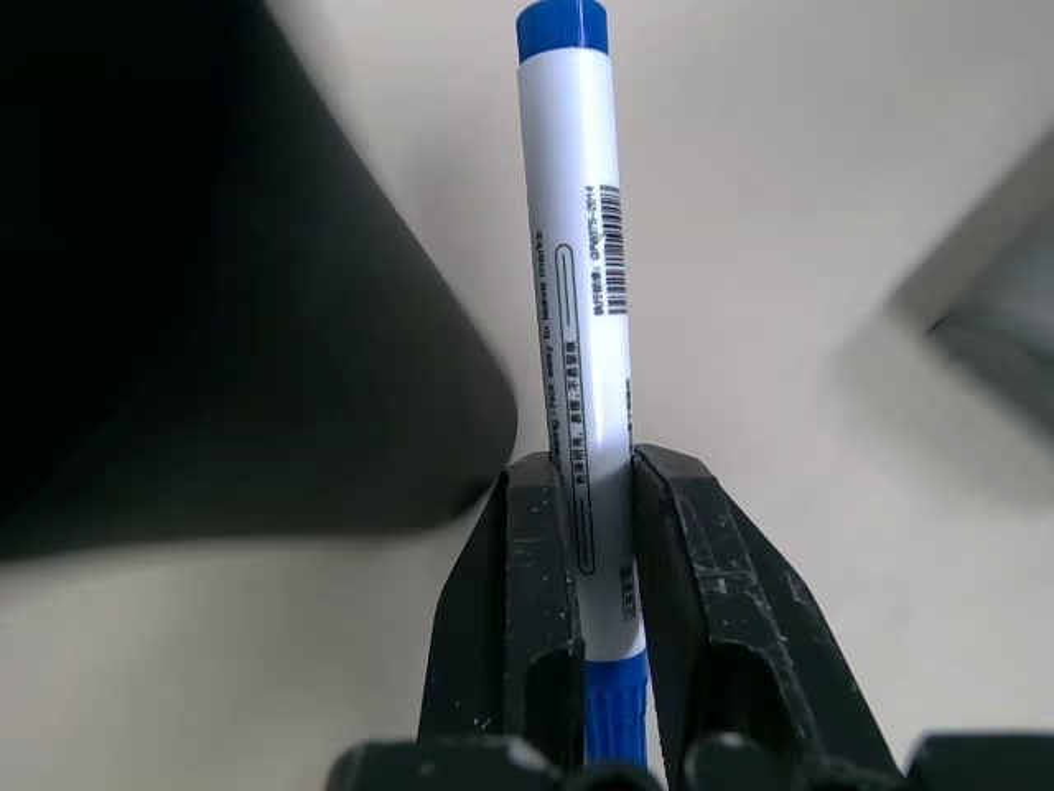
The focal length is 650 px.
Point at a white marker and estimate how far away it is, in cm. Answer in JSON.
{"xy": [565, 65], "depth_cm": 9.0}
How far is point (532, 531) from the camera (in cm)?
7.5
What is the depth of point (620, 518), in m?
0.097
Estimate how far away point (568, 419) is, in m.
0.096
